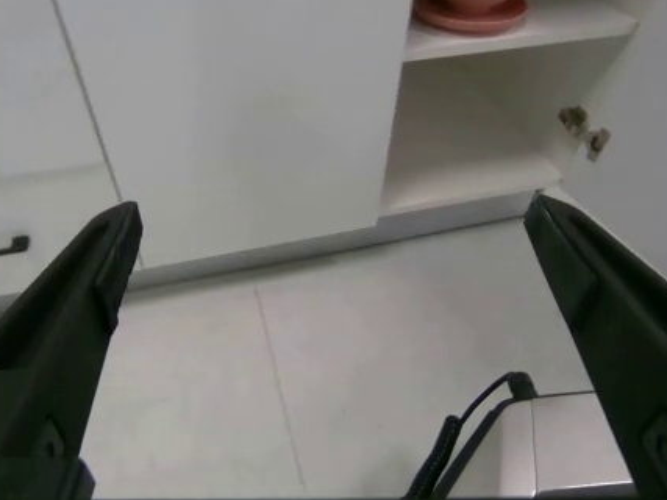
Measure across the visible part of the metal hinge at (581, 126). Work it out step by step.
Real span ≈ 9.8 cm
Edges: (563, 108), (603, 149)
Span in the image = √((603 − 563)² + (149 − 108)²) = 57 px
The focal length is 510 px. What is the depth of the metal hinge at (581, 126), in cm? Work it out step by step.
Distance from the camera = focal length × real span / span in the image = 510 × 9.8 / 57 = 87.7 cm
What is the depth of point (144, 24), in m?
0.52
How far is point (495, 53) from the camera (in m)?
0.98
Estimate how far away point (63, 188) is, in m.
0.64
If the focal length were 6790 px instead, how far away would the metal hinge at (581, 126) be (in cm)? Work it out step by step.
Distance from the camera = focal length × real span / span in the image = 6790 × 9.8 / 57 = 1167.4 cm
